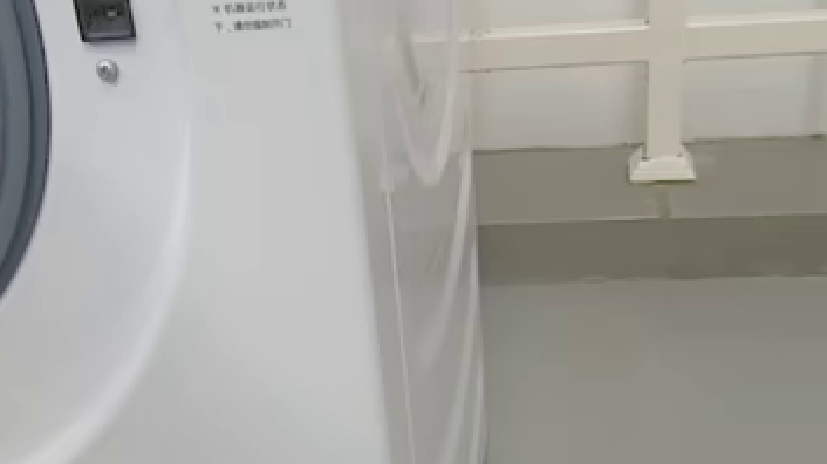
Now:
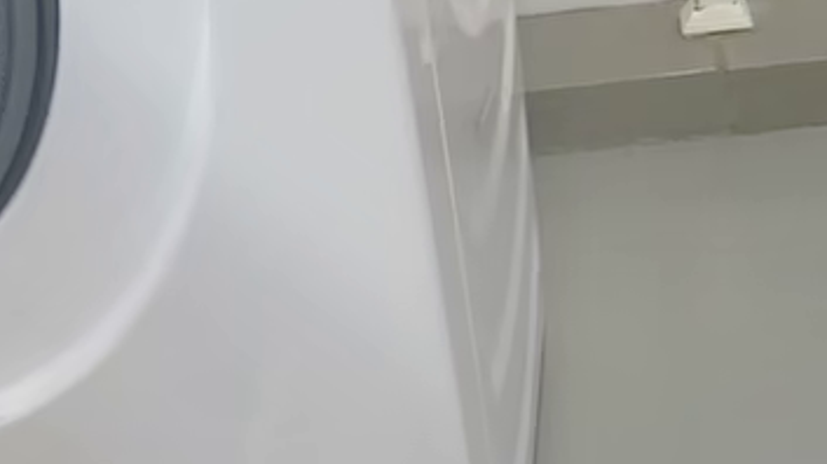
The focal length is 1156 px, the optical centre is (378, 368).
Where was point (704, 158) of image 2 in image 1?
[644, 297]
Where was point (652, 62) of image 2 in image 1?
[599, 205]
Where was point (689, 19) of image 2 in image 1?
[637, 168]
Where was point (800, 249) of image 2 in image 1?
[729, 391]
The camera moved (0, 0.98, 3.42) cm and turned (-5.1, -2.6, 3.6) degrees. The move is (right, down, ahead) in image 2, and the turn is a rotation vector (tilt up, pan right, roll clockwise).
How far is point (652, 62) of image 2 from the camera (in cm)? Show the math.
Match in image 1: (599, 205)
Lens distortion: small
With the camera's turn undone = (599, 205) rotated by (5.1, 2.6, -3.6) degrees = (644, 81)
Parallax in y = 81 - 62 = 19 px
Pixels from centre = 81 - 368 = -287 px
Depth = (focal length · move down - pixels from centre · move ahead) / parallax = (1156 · 0.98 - (-287) · 3.42) / 19 = (1132.88 - (-981.54)) / 19 = 2114.42 / 19 = 111.3 cm
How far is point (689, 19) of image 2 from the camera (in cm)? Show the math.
Match in image 1: (637, 168)
Lens distortion: small
With the camera's turn undone = (637, 168) rotated by (5.1, 2.6, -3.6) degrees = (682, 39)
Parallax in y = 39 - 19 = 20 px
Pixels from centre = 39 - 368 = -329 px
Depth = (focal length · move down - pixels from centre · move ahead) / parallax = (1156 · 0.98 - (-329) · 3.42) / 20 = (1132.88 - (-1125.18)) / 20 = 2258.06 / 20 = 112.9 cm
